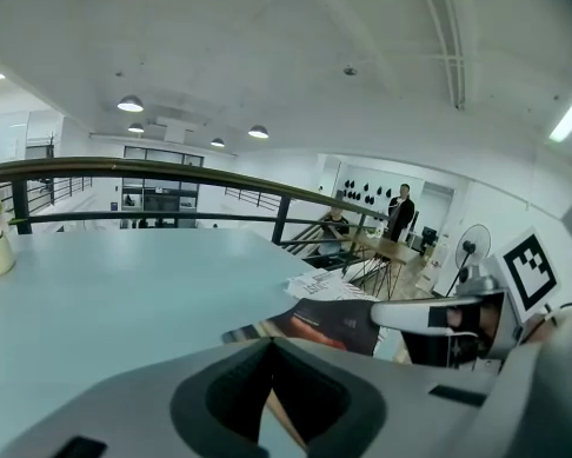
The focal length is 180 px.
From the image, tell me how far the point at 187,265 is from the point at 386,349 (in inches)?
20.05

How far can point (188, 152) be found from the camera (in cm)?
660.1

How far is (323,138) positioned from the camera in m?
4.457

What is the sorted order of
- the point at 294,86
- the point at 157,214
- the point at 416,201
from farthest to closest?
the point at 416,201, the point at 294,86, the point at 157,214

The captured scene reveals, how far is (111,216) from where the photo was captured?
0.558 m

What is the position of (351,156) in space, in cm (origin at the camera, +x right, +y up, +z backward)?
(158.7, 177.9, -415.7)

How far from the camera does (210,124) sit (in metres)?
5.852

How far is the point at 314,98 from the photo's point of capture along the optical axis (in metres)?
4.032

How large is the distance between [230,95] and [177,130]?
255.3 cm

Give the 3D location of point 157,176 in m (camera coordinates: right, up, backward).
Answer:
(-0.543, 0.243, -0.645)

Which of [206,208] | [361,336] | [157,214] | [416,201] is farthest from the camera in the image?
[206,208]

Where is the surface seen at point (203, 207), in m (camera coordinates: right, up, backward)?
(-3.785, 1.040, -7.679)

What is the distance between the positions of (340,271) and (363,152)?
112.50 inches

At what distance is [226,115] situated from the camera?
17.484ft

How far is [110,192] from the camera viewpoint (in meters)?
4.897

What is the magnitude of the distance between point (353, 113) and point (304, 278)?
458.7 cm

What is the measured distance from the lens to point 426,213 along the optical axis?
15.816 ft

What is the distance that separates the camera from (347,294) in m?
0.418

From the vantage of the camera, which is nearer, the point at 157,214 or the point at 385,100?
the point at 157,214

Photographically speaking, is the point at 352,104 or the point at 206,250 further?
the point at 352,104

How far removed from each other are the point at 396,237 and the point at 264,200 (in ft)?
14.536

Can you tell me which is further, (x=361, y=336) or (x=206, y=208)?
(x=206, y=208)

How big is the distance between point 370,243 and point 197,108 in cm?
628.1
